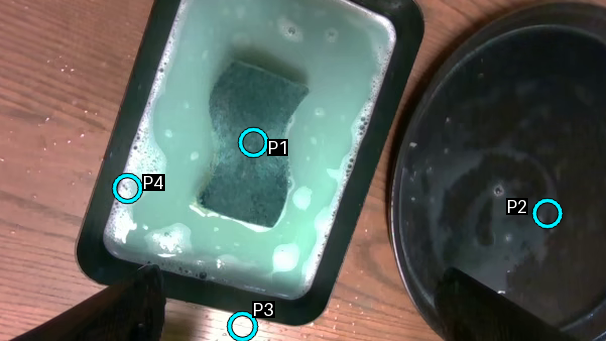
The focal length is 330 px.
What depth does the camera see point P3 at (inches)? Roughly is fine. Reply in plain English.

Somewhere near 11 in.

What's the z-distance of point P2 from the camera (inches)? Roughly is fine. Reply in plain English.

Estimated at 13 in.

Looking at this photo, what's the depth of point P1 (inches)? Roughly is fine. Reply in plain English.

It's 10 in away.

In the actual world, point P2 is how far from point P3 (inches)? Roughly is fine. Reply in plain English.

It's about 13 in.

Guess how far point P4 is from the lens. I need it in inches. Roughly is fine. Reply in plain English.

I'd estimate 10 in.

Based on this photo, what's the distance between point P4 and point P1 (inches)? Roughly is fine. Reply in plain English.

Looks like 4 in.

